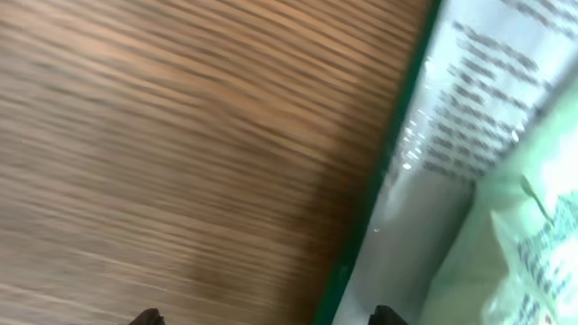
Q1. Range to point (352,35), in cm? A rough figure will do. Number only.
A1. 12

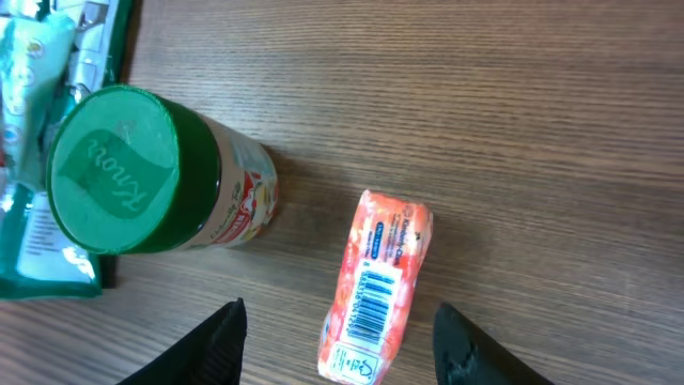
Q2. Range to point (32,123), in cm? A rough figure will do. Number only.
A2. 22

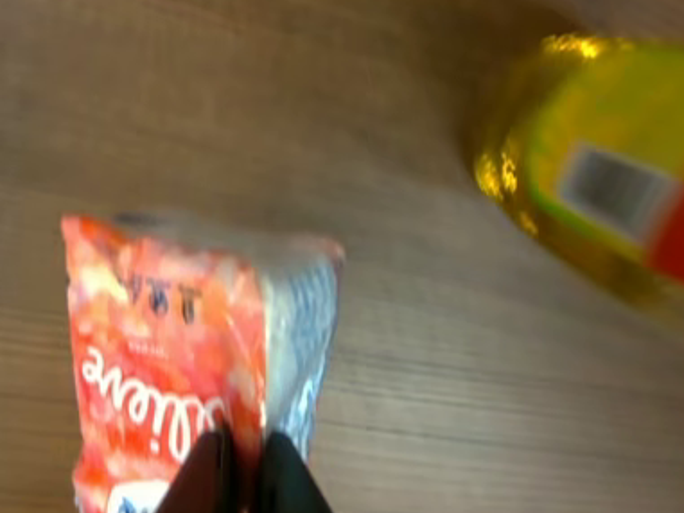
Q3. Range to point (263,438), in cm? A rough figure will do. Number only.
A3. 9

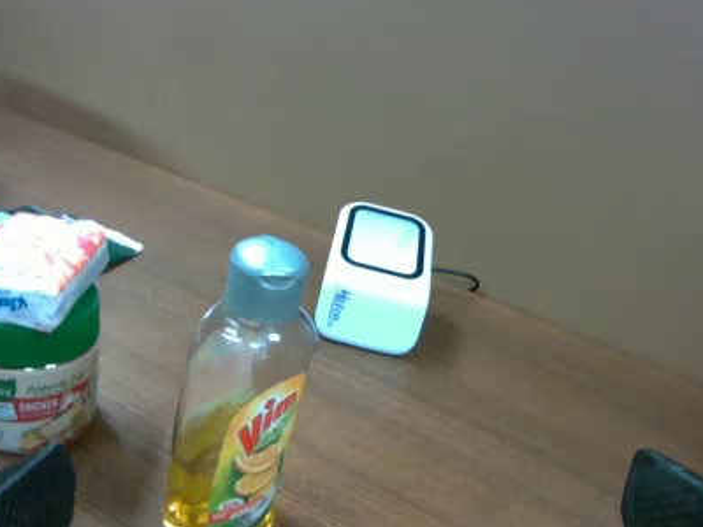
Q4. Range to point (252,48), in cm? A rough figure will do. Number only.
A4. 66

